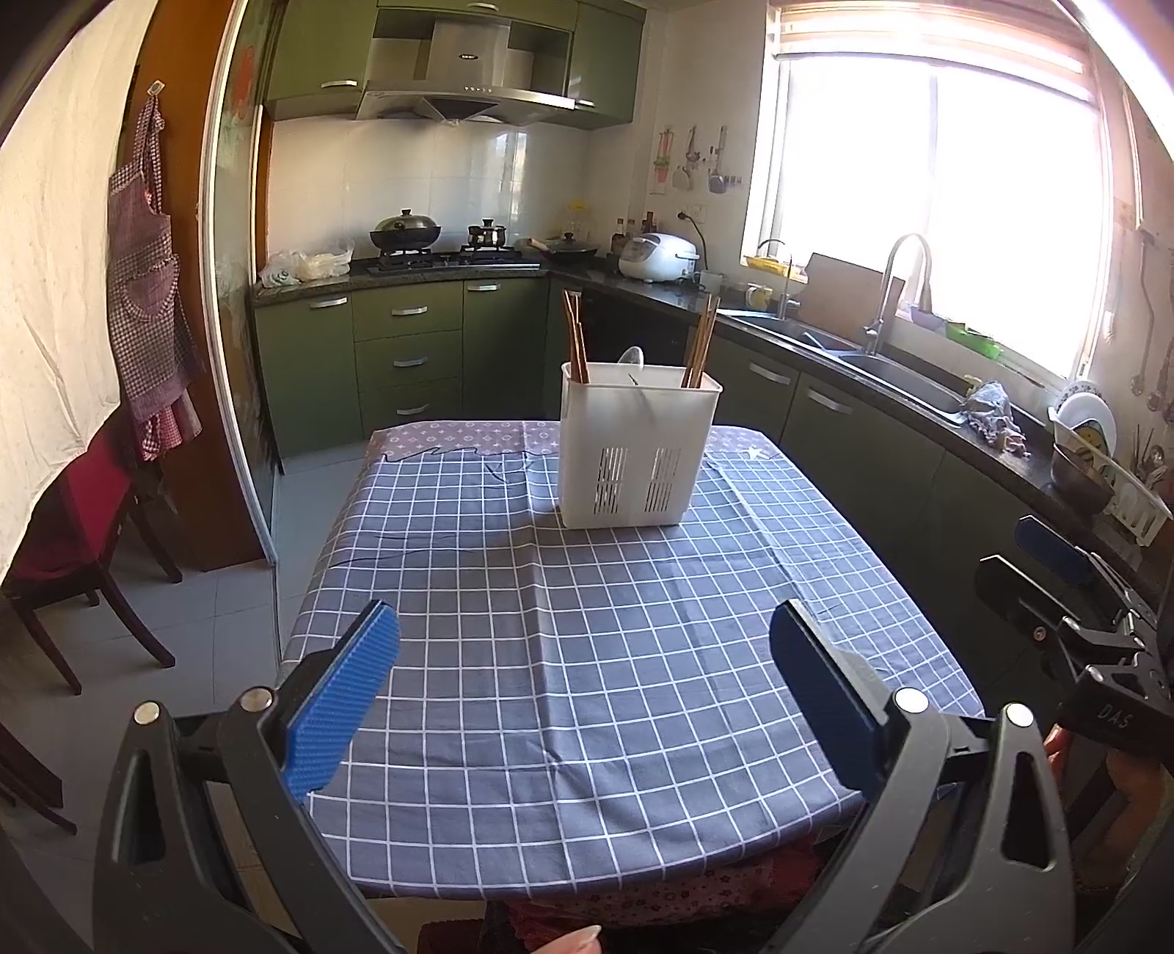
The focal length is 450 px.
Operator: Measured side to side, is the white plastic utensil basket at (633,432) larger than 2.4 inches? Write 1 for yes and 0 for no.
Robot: 1
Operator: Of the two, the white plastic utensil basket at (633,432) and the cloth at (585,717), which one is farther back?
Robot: My answer is the white plastic utensil basket.
